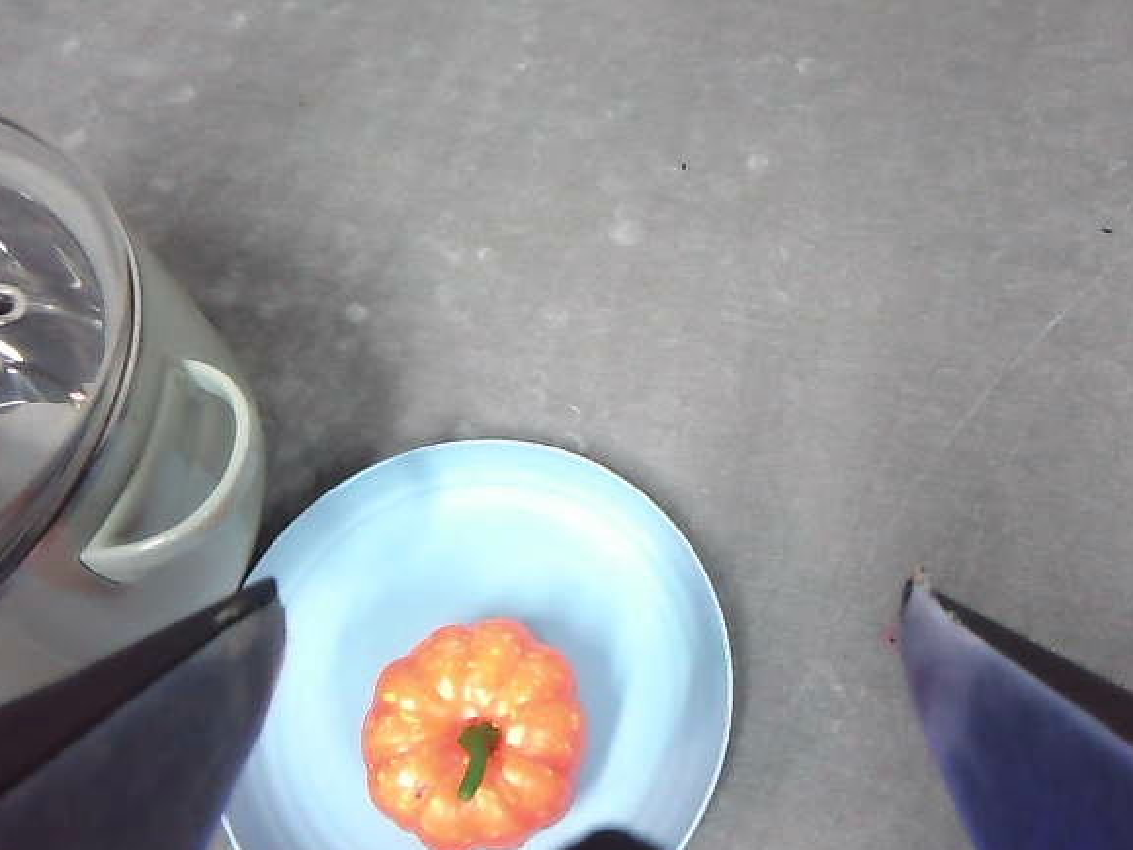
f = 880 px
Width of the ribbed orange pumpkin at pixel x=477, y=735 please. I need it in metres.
0.075 m.
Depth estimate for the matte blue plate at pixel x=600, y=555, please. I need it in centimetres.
38.0 cm.
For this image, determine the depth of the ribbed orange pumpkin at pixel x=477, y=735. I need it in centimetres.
29.5 cm.
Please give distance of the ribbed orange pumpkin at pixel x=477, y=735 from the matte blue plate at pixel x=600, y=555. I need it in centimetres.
10.6 cm.
